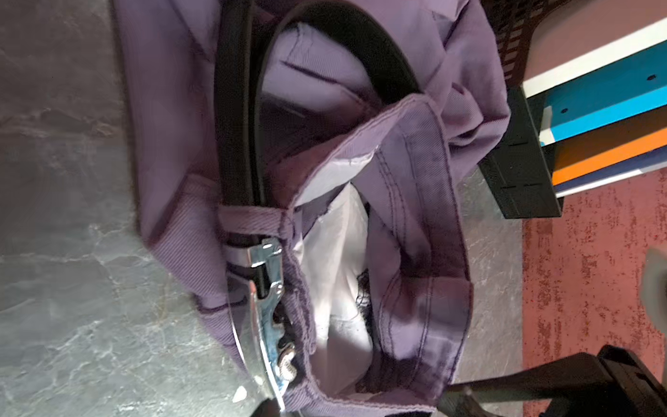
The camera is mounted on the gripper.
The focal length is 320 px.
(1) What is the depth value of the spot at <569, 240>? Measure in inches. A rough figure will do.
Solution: 23 inches
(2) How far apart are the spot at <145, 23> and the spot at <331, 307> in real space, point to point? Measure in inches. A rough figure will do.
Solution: 7 inches
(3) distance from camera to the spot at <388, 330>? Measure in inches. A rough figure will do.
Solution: 10 inches
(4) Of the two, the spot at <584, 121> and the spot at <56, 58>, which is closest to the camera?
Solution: the spot at <56, 58>
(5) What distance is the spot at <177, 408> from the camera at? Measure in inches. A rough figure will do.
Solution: 7 inches
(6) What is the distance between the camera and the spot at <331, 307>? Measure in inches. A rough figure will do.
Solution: 9 inches
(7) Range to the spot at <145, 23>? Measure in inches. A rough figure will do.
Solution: 7 inches
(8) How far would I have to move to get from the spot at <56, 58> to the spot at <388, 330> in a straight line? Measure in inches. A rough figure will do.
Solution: 9 inches
